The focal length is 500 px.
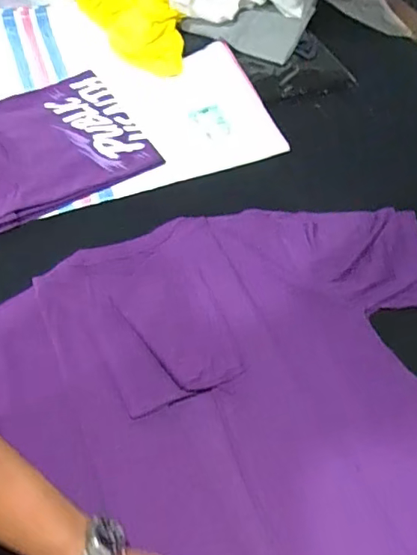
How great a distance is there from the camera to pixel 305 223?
781mm

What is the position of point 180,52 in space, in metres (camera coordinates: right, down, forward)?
(-0.056, -0.452, 0.982)

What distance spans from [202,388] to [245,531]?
0.169 m

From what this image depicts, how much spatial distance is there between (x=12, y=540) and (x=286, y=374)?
35.8 centimetres

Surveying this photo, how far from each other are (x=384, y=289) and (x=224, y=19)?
60.7 cm

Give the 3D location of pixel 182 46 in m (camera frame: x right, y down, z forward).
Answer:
(-0.051, -0.458, 0.970)

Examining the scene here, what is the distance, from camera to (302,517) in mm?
581

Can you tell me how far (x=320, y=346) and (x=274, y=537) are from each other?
234mm

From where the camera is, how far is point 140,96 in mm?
912

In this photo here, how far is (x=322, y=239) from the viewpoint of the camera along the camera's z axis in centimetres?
76.3

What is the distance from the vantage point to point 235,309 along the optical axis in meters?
0.691

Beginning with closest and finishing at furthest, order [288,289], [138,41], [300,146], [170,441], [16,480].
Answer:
1. [16,480]
2. [170,441]
3. [288,289]
4. [300,146]
5. [138,41]

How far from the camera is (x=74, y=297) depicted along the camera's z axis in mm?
698

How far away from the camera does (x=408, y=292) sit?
0.722 m

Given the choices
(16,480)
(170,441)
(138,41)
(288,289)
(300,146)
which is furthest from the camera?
(138,41)

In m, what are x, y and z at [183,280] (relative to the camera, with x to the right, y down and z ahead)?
(-0.035, 0.003, 0.719)

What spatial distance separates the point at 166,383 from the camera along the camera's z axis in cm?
64.4

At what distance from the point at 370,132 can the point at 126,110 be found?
45.0 centimetres

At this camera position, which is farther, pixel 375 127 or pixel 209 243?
pixel 375 127

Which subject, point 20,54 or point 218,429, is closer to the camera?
point 218,429

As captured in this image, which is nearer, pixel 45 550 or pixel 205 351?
pixel 45 550

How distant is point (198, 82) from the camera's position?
939mm

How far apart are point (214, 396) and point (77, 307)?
0.736 feet
